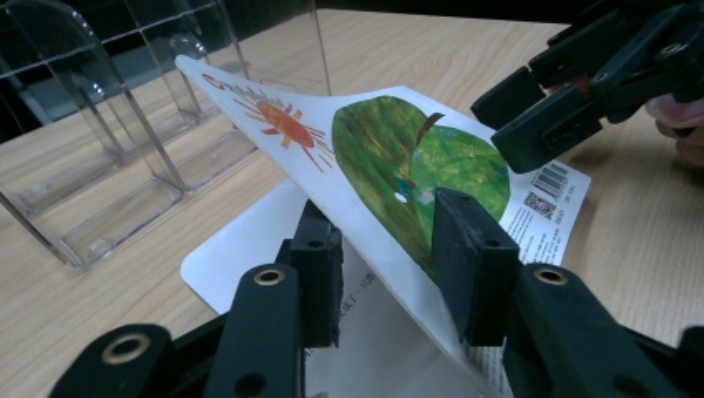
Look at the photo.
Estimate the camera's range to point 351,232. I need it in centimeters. ~10 cm
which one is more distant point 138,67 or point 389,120 point 138,67
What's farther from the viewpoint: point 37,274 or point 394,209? point 37,274
